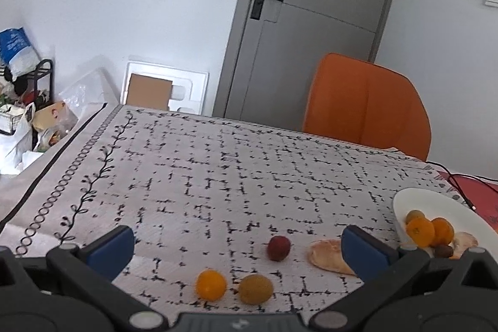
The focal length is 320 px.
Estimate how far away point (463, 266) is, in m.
0.070
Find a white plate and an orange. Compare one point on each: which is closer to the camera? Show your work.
White plate: at (432, 203), depth ≈ 40.9 cm
Orange: at (210, 284), depth ≈ 22.7 cm
Comparison: 22.7 < 40.9
Closer: orange
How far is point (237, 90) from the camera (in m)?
1.808
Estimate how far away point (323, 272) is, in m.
0.286
